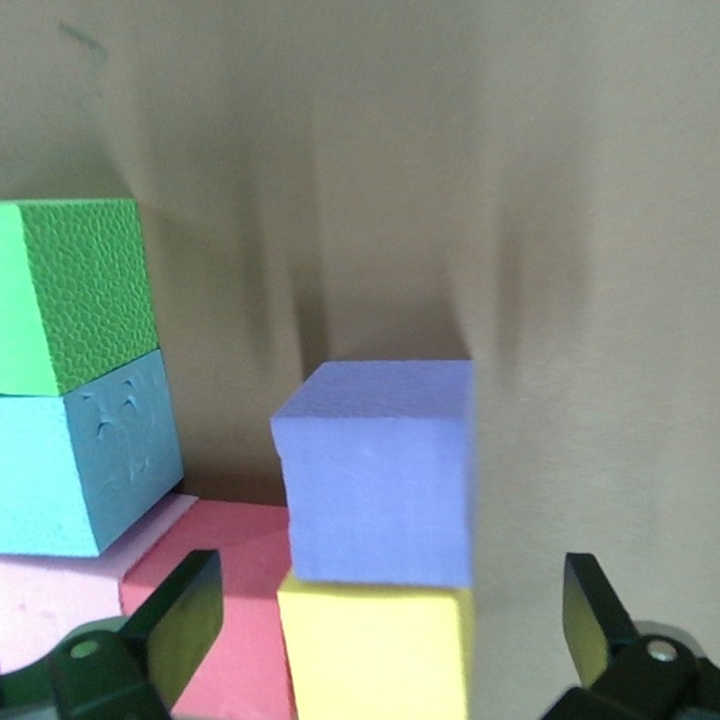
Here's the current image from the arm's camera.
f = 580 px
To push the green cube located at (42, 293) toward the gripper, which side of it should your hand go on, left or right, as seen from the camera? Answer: left
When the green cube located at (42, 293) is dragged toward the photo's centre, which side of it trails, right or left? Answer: left
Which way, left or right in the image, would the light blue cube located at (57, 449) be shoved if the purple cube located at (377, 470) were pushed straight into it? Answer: left
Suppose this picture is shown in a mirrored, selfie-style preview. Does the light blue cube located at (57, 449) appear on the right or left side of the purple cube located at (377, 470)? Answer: right
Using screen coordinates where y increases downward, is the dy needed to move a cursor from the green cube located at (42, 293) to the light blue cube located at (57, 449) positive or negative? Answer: positive
